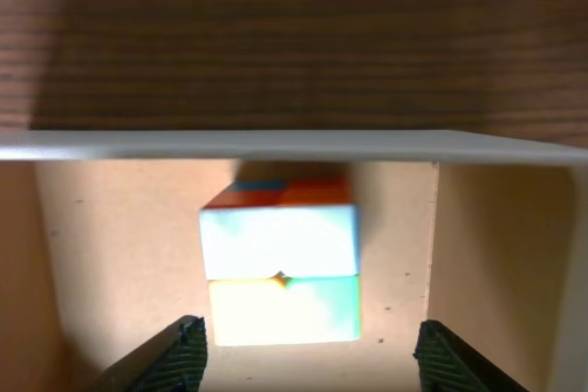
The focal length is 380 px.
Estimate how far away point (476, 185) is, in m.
0.126
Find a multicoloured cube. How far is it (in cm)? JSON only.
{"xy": [278, 224], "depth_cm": 12.0}
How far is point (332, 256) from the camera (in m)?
0.122
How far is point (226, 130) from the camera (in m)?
0.166
